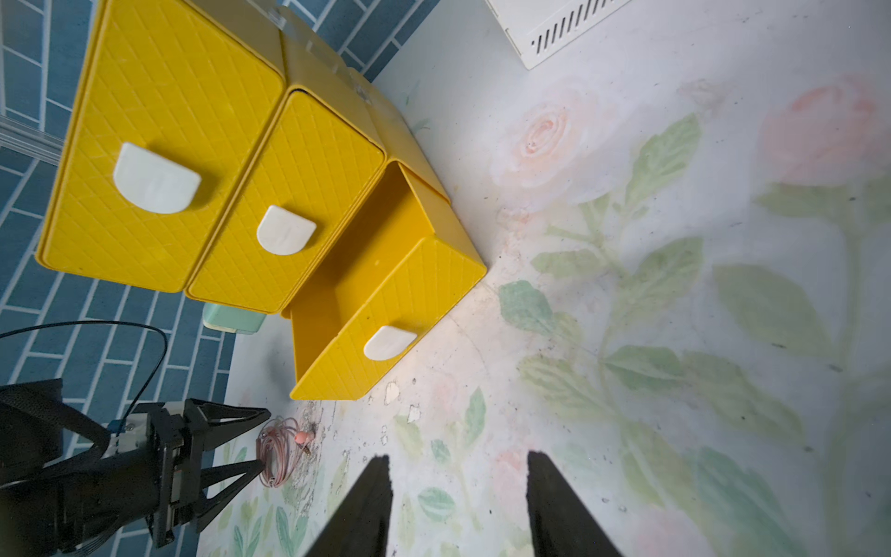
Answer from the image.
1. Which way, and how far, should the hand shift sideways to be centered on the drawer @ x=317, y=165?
Approximately 9.5 cm to the left.
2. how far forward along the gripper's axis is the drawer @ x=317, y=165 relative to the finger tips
Around 16.8 cm to go.
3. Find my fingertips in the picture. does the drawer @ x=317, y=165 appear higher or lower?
The drawer @ x=317, y=165 is higher in the picture.
